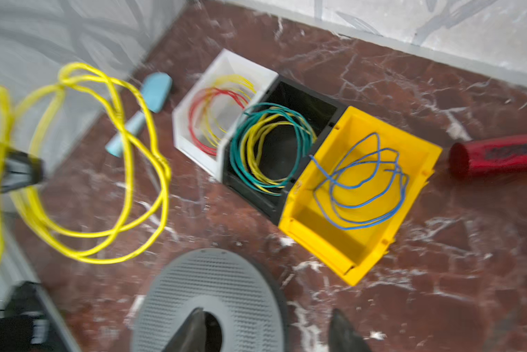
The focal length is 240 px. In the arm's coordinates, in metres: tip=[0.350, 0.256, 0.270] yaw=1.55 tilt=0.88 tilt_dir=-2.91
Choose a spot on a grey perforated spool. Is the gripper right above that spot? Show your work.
Grey perforated spool: at (210, 279)
Going straight down, the gripper lands at: (314, 293)
Error right in the image: about -0.124 m
Error up in the image: about 0.017 m
Image right, in the arm's axes = (cos(yaw), sin(yaw)) = (cos(1.55), sin(1.55)) = (0.021, 1.000)
Image up, in the arm's axes = (-sin(yaw), cos(yaw)) = (-1.000, 0.021)
Move = error right * image right + error up * image up = -0.124 * (0.021, 1.000) + 0.017 * (-1.000, 0.021) = (-0.020, -0.124) m
New position = tip + move = (0.350, 0.256) + (-0.020, -0.124) = (0.330, 0.132) m
Length of the move = sqrt((-0.020)^2 + (-0.124)^2) = 0.126 m
Lined up (within 0.02 m)? 0.126 >= 0.02, so no
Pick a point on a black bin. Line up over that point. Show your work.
Black bin: at (319, 109)
Going straight down, the gripper lands at: (314, 293)
Error right in the image: about 0.032 m
Error up in the image: about 0.237 m
Image right, in the arm's axes = (cos(yaw), sin(yaw)) = (cos(1.55), sin(1.55)) = (0.021, 1.000)
Image up, in the arm's axes = (-sin(yaw), cos(yaw)) = (-1.000, 0.021)
Move = error right * image right + error up * image up = 0.032 * (0.021, 1.000) + 0.237 * (-1.000, 0.021) = (-0.236, 0.037) m
New position = tip + move = (0.350, 0.256) + (-0.236, 0.037) = (0.114, 0.293) m
Length of the move = sqrt((-0.236)^2 + 0.037^2) = 0.239 m
Lined up before the move (within 0.02 m)? 0.239 >= 0.02, so no
